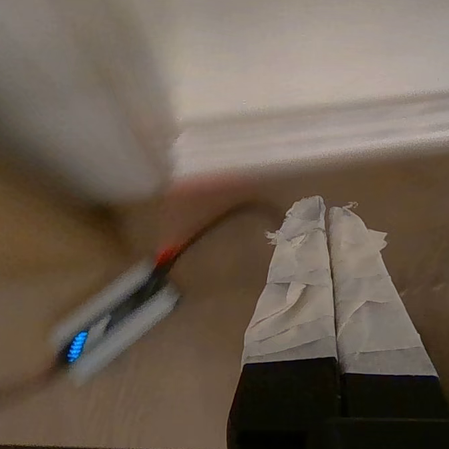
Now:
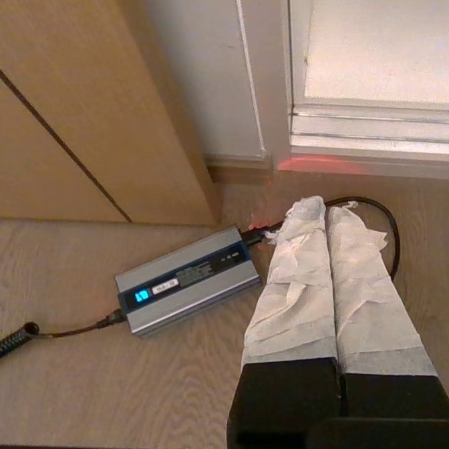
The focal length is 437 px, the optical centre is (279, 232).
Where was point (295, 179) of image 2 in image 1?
[186, 200]
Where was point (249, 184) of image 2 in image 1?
[147, 209]
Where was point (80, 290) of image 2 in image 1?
[14, 348]
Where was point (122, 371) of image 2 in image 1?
[79, 407]
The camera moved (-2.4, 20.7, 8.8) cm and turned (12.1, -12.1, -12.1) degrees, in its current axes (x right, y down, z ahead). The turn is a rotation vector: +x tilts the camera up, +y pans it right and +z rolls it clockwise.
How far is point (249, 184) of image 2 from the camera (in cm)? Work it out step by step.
Match in image 1: (147, 209)
Lens distortion: small
With the camera's turn undone = (147, 209) rotated by (-12.1, 12.1, 12.1) degrees = (240, 284)
Parallax in y = 284 − 184 = 100 px
Pixels from centre = 284 − 232 = 52 px
Depth = (focal length × move down − pixels from centre × move ahead) ÷ parallax = (437 × 20.7 − 52 × 8.8) ÷ 100 = (9045.9 − 457.6) ÷ 100 = 8588.3 ÷ 100 = 85.9 cm
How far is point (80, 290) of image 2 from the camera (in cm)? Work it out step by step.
Match in image 1: (14, 348)
Lens distortion: small
With the camera's turn undone = (14, 348) rotated by (-12.1, 12.1, 12.1) degrees = (88, 387)
Parallax in y = 387 − 290 = 97 px
Pixels from centre = 387 − 232 = 155 px
Depth = (focal length × move down − pixels from centre × move ahead) ÷ parallax = (437 × 20.7 − 155 × 8.8) ÷ 97 = (9045.9 − 1364) ÷ 97 = 7681.9 ÷ 97 = 79.2 cm
